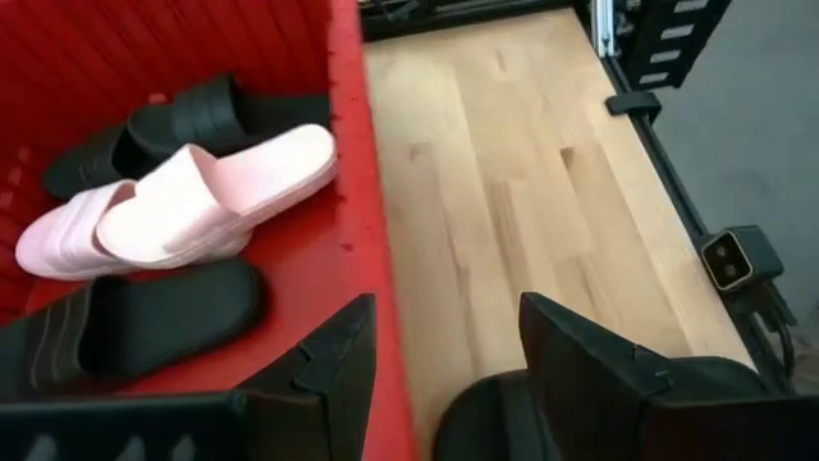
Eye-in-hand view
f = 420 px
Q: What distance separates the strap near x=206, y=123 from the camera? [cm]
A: 43.1 cm or so.
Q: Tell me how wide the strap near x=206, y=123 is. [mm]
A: My estimate is 68 mm.
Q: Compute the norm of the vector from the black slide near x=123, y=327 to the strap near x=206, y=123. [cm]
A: ~21.6 cm
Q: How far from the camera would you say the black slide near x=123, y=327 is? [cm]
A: About 38.9 cm.
